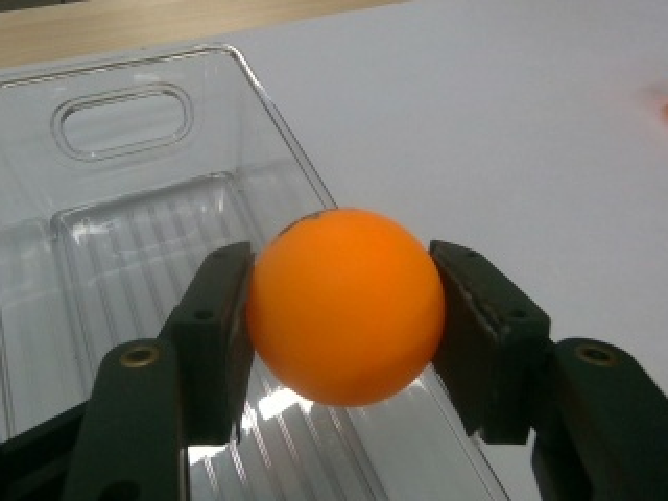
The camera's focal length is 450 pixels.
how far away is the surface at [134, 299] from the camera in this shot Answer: 7.5 in
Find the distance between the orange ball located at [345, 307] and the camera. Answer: 2.6 in
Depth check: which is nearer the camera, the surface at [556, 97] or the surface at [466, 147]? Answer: the surface at [466, 147]
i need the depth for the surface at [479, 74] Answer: 12.7 in
